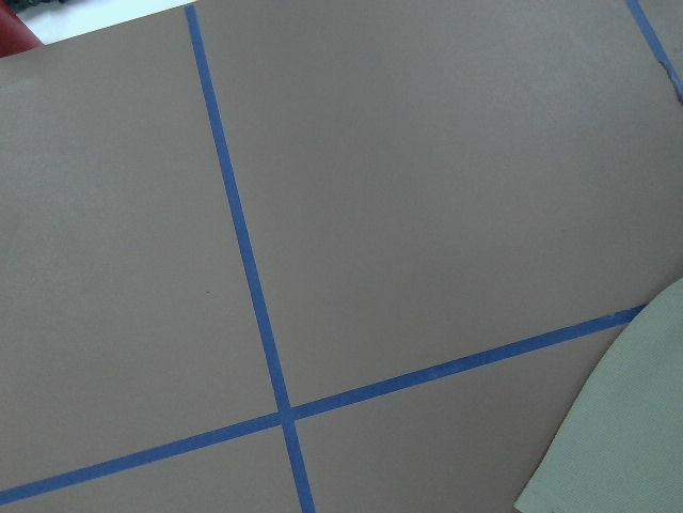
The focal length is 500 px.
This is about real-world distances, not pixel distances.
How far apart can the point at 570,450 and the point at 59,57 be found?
568mm

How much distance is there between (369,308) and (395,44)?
0.247 m

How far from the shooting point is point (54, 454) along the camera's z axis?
390 millimetres

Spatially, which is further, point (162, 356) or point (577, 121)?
point (577, 121)

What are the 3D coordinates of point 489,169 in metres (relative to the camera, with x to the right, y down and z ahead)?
(0.126, -0.077, 0.425)

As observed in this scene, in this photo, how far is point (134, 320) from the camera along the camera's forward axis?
41.2cm

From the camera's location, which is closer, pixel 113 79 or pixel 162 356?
pixel 162 356

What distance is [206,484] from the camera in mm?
378

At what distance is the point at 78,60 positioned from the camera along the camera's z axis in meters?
0.477

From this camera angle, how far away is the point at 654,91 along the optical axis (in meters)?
0.433

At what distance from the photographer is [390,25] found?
46.6 centimetres

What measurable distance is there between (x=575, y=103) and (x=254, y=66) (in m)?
0.291

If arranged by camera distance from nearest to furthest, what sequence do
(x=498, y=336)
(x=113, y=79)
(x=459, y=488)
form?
1. (x=459, y=488)
2. (x=498, y=336)
3. (x=113, y=79)

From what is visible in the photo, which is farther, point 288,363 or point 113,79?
point 113,79

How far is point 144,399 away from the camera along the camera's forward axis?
396 mm

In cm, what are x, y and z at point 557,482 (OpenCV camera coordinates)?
(15.7, 16.3, 36.2)

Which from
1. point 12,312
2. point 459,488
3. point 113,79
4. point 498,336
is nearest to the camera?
point 459,488

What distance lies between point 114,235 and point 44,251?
6.3cm

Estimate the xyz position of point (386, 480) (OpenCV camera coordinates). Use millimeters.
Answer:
(33, 165, 371)

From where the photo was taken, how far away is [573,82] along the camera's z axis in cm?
44.0

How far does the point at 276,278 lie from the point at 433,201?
14.7cm

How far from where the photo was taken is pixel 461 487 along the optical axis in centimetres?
36.7

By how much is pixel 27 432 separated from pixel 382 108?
0.401 m
